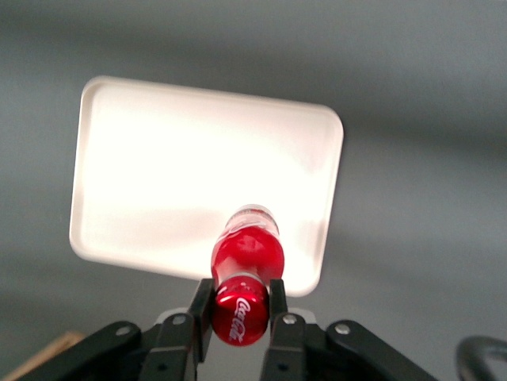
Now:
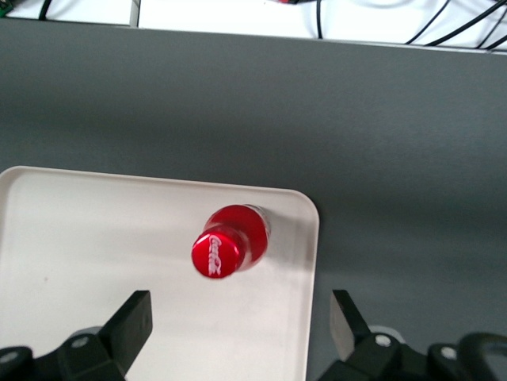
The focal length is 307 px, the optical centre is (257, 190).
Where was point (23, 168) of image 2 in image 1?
[104, 81]
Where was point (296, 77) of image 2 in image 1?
[331, 11]
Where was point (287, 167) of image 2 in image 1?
[319, 89]
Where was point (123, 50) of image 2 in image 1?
out of view
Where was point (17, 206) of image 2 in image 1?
[100, 114]
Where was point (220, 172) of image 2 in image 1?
[264, 91]
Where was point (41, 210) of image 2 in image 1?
[119, 118]
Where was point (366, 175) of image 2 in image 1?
[383, 98]
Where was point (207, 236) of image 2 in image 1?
moved
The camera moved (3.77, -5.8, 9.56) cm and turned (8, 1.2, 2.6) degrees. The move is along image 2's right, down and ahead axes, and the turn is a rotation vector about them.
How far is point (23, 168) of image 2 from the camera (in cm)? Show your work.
Same point in image 1: (104, 81)
Lens distortion: small
Without the rotation = (104, 81) rotated by (-8, -1.2, -2.6) degrees = (98, 133)
Shift in x = 98 - 23 = 75 px
Pixels from centre = 98 - 257 = -159 px
Depth = (focal length × move right - pixels from centre × move ahead) / shift = (307 × 3.77 - (-159) × 9.56) / 75 = (1157.39 - (-1520.04)) / 75 = 2677.43 / 75 = 35.7 cm
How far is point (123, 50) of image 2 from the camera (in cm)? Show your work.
Same point in image 1: out of view, so can't triangulate
Depth ≈ 36.0 cm
